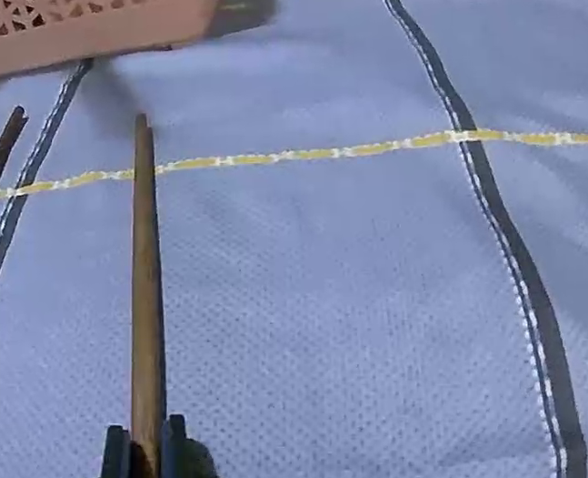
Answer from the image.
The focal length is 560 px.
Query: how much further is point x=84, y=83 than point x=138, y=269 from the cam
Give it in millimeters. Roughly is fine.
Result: 89 millimeters.
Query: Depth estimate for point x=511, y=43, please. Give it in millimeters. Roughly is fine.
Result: 232 millimeters.
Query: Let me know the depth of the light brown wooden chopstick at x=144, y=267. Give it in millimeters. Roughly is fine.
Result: 158 millimeters.
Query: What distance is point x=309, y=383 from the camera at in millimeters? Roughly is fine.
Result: 129 millimeters.
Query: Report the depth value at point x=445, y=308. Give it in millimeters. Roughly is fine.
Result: 139 millimeters.
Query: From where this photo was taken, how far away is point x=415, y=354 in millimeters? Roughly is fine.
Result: 131 millimeters.
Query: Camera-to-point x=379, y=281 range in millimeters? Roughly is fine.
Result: 148 millimeters.
